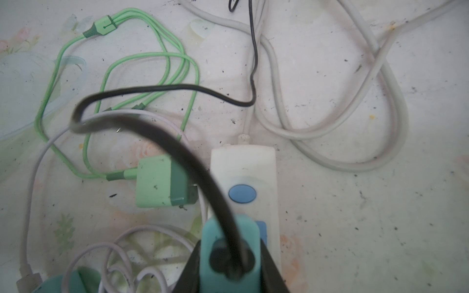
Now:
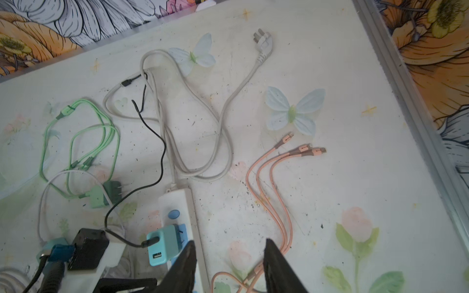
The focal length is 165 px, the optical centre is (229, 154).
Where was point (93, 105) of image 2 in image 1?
[151, 23]
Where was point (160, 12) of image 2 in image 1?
out of view
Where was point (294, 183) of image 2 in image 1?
out of view
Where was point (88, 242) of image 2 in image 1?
moved
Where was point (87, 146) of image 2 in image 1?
[133, 86]
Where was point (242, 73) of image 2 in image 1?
out of view
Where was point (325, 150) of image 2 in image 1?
out of view
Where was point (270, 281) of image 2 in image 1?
on the gripper
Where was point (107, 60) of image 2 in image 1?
out of view
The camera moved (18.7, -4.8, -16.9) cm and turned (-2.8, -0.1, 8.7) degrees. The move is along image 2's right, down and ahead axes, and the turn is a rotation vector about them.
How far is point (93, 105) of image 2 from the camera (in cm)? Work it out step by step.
Same point in image 1: (151, 23)
Lens distortion: small, but non-square pixels can throw off triangulation
Depth ≈ 37.3 cm
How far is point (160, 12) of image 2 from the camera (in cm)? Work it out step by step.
Same point in image 1: out of view, so can't triangulate
Depth ≈ 41.5 cm
